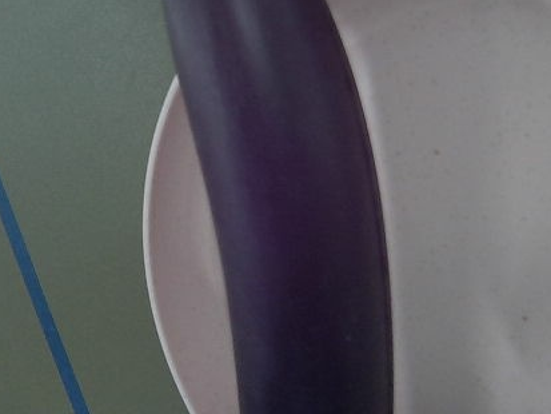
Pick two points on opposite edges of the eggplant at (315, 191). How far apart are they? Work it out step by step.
Real size ≈ 3.5 cm
Edges: (211, 209), (376, 181)
Apparent size = sqrt((376 - 211)^2 + (209 - 181)^2) = 167 px
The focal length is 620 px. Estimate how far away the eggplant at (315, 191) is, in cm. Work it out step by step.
Distance from the camera = focal length * real size / apparent size = 620 * 3.5 / 167 = 13.0 cm
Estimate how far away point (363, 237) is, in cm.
12.3
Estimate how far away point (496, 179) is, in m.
0.17
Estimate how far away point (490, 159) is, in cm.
16.6
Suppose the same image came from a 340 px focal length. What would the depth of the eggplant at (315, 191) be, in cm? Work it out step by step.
Distance from the camera = focal length * real size / apparent size = 340 * 3.5 / 167 = 7.1 cm
